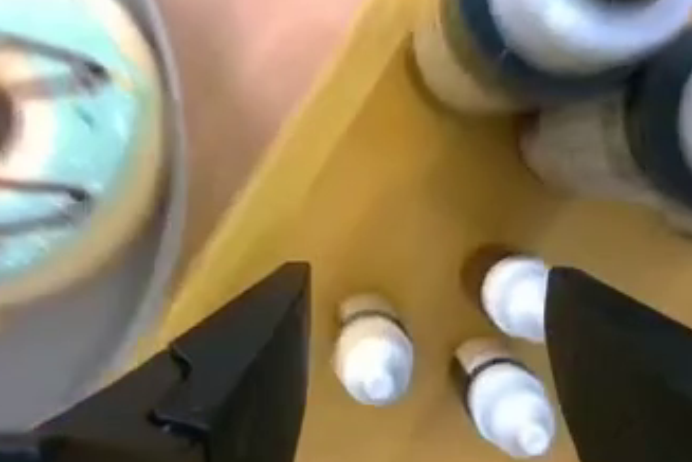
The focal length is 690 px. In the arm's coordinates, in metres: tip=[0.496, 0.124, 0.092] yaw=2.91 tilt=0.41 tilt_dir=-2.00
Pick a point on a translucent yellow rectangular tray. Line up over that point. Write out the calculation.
Translucent yellow rectangular tray: at (390, 185)
Going straight down, the gripper lands at: (394, 269)
Gap right in the picture ≈ -0.001 m
Gap up in the picture ≈ 0.022 m
Picture right, in the arm's axes = (cos(yaw), sin(yaw)) = (cos(2.91), sin(2.91)) = (-0.973, 0.230)
Picture up, in the arm's axes = (-sin(yaw), cos(yaw)) = (-0.230, -0.973)
Move = gap right × picture right + gap up × picture up = -0.001 × (-0.973, 0.230) + 0.022 × (-0.230, -0.973) = (-0.004, -0.022) m
Target = tip + move = (0.496, 0.124) + (-0.004, -0.022) = (0.492, 0.102) m
Length of the move = √((-0.004)² + (-0.022)²) = 0.022 m
Lined up already (within 0.02 m)? 0.022 ≥ 0.02, so no
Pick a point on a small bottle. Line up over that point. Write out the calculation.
Small bottle: at (371, 357)
Going straight down, the gripper lands at: (394, 269)
Gap right in the picture ≈ -0.009 m
Gap up in the picture ≈ -0.015 m
Picture right, in the arm's axes = (cos(yaw), sin(yaw)) = (cos(2.91), sin(2.91)) = (-0.973, 0.230)
Picture up, in the arm's axes = (-sin(yaw), cos(yaw)) = (-0.230, -0.973)
Move = gap right × picture right + gap up × picture up = -0.009 × (-0.973, 0.230) + (-0.015) × (-0.230, -0.973) = (0.012, 0.013) m
Target = tip + move = (0.496, 0.124) + (0.012, 0.013) = (0.508, 0.137) m
Length of the move = √(0.012² + 0.013²) = 0.018 m
Lined up already (within 0.02 m)? 0.018 < 0.02, so yes
